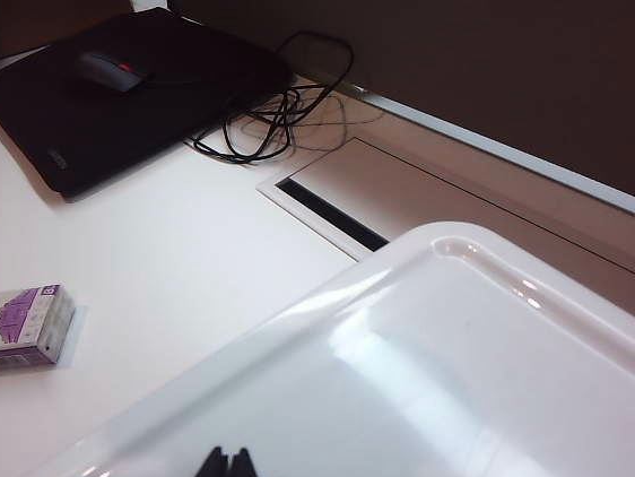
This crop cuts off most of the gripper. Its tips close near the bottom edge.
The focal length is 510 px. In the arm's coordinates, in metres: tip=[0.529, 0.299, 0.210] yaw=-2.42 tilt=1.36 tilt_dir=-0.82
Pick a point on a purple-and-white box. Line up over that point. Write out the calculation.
Purple-and-white box: pixel (14, 328)
Where the gripper would land: below the picture
Gap right in the picture ~ -0.190 m
Gap up in the picture ~ 0.172 m
Picture right, in the arm's axes = (cos(yaw), sin(yaw)) = (cos(-2.42), sin(-2.42)) = (-0.751, -0.661)
Picture up, in the arm's axes = (-sin(yaw), cos(yaw)) = (0.661, -0.751)
Move = gap right * picture right + gap up * picture up = -0.190 * (-0.751, -0.661) + 0.172 * (0.661, -0.751) = (0.256, -0.004) m
Goal = tip + move = (0.529, 0.299) + (0.256, -0.004) = (0.785, 0.295) m
Distance to move = sqrt(0.256**2 + (-0.004)**2) = 0.256 m
Already lined up (within 0.02 m)? 0.256 >= 0.02, so no
